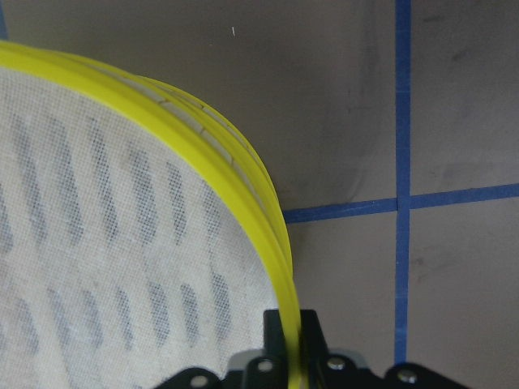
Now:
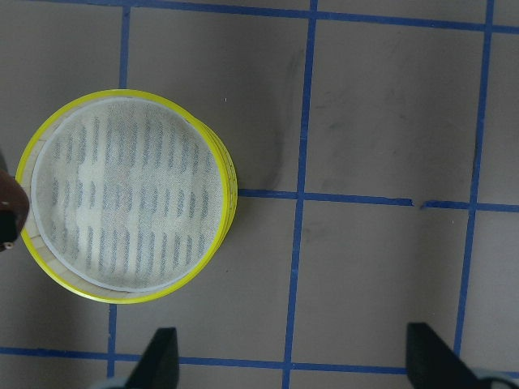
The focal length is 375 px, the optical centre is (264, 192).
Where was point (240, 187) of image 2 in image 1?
[287, 208]
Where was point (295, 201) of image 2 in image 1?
[395, 214]
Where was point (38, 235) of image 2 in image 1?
out of view
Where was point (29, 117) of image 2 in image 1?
out of view
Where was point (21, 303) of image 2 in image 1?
out of view
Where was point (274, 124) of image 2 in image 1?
[341, 70]
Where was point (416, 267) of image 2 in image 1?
out of view
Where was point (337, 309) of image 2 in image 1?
[474, 374]
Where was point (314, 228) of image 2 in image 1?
[431, 255]
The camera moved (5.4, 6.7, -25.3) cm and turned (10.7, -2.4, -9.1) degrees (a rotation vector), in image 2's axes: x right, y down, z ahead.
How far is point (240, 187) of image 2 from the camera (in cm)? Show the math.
In image 1: (287, 208)
Lens distortion: small
With the camera's turn undone = (287, 208) rotated by (-10.7, 2.4, 9.1) degrees = (295, 284)
Disparity in y = 284 - 187 = 97 px
Pixels from centre = 284 - 192 = 92 px
Depth = (focal length * move down - pixels from centre * move ahead) / disparity = (375 * 6.7 - 92 * (-25.3)) / 97 = (2512.5 - (-2327.6)) / 97 = 4840.1 / 97 = 49.9 cm
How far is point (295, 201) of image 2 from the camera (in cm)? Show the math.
In image 1: (395, 214)
Lens distortion: small
With the camera's turn undone = (395, 214) rotated by (-10.7, 2.4, 9.1) degrees = (407, 310)
Disparity in x = 407 - 295 = 112 px
Pixels from centre = 407 - 264 = 143 px
Depth = (focal length * move right - pixels from centre * move ahead) / disparity = (375 * 5.4 - 143 * (-25.3)) / 112 = (2025 - (-3617.9)) / 112 = 5642.9 / 112 = 50.4 cm
